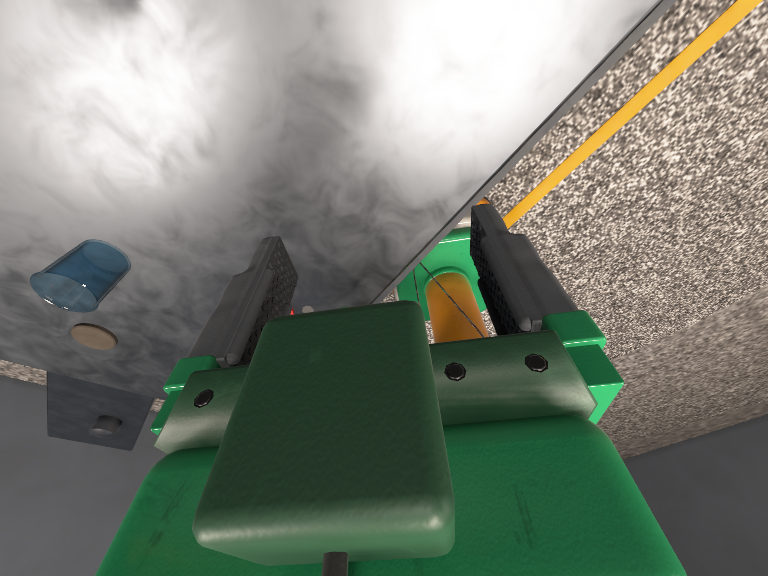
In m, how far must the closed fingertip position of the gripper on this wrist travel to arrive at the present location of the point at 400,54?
0.251

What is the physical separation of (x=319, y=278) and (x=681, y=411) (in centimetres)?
358.9

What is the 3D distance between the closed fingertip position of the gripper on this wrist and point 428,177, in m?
0.258

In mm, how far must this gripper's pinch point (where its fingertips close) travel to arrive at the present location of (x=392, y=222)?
272

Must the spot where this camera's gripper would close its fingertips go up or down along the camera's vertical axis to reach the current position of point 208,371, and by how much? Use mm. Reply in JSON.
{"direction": "down", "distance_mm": 45}

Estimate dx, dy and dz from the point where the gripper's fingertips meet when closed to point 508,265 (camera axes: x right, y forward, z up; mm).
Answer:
(48, -50, -15)

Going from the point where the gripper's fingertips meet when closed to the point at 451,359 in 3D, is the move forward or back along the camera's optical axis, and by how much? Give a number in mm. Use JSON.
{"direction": "back", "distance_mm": 86}

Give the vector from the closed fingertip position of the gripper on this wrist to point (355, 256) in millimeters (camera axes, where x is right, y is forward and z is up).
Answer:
(-40, 300, 25)

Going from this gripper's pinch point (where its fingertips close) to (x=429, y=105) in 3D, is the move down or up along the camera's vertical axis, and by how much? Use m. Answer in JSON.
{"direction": "up", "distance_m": 0.175}

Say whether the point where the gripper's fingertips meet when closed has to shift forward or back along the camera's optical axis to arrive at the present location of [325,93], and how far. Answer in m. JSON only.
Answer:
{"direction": "forward", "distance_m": 0.160}

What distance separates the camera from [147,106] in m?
0.320

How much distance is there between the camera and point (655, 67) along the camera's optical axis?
96.7 cm

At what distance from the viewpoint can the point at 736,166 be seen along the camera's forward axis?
3.897 feet

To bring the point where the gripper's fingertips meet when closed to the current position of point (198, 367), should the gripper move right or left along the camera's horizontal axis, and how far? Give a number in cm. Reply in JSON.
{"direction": "left", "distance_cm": 5.4}

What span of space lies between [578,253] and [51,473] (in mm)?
3321

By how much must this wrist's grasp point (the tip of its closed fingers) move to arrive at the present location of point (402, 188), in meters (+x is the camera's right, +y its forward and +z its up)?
(0.027, 0.231, 0.105)

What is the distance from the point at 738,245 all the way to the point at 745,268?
0.208m

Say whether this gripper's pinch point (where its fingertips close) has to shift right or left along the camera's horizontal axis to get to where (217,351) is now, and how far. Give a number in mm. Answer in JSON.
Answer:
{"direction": "left", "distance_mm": 51}

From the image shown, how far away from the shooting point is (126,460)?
2.106 meters

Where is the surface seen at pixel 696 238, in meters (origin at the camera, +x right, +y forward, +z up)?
(1.469, 1.410, 0.233)
